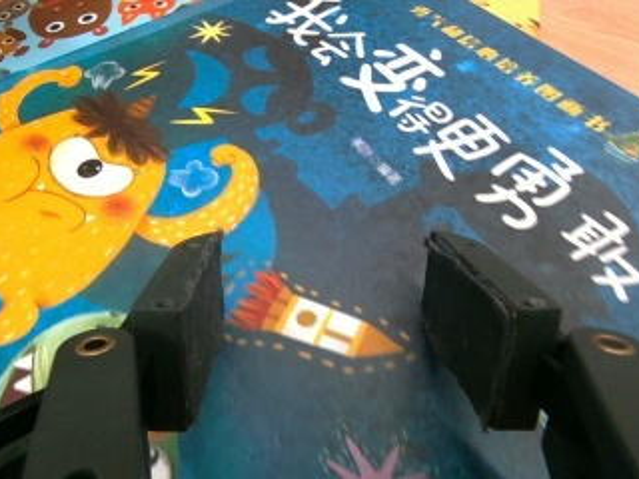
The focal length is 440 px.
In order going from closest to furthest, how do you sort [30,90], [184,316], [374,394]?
[184,316]
[374,394]
[30,90]

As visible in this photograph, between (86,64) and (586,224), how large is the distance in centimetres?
18.8

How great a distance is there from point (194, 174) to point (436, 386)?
9.3 centimetres

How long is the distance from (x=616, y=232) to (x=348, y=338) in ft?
0.262

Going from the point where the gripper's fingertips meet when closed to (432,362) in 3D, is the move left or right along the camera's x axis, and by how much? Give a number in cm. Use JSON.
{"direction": "right", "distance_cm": 2.6}

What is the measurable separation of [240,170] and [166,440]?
80 millimetres

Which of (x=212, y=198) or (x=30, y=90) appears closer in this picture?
(x=212, y=198)

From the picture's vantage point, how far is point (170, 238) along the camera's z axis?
0.407 feet

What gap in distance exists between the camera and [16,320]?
4.35 inches

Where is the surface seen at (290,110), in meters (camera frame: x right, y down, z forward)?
(-0.010, -0.045, 0.153)

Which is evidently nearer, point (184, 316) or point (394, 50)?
point (184, 316)

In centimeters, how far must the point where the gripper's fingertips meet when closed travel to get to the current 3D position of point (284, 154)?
4.6

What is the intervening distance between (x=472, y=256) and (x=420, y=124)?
0.254 ft

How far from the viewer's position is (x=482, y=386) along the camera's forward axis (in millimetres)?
74

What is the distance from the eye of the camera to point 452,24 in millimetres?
179

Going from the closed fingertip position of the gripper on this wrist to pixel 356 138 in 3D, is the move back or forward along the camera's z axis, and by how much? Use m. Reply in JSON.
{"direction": "forward", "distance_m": 0.032}

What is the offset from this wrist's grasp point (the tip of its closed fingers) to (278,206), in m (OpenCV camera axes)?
(-0.013, -0.016, 0.017)

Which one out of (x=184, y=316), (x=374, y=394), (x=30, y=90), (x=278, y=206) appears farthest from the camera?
(x=30, y=90)

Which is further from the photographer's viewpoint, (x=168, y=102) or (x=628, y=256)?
(x=168, y=102)

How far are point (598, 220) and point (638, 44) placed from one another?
0.143 m

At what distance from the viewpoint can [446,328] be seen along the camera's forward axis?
8.6 cm

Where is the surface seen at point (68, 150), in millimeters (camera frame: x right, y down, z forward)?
(-87, -31, 144)

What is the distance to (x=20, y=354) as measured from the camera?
4.15 inches

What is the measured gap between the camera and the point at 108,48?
17.7cm

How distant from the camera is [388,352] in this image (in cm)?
10.6

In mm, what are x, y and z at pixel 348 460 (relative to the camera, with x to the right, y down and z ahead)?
(6, 47, 93)

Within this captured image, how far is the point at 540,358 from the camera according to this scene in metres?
0.069
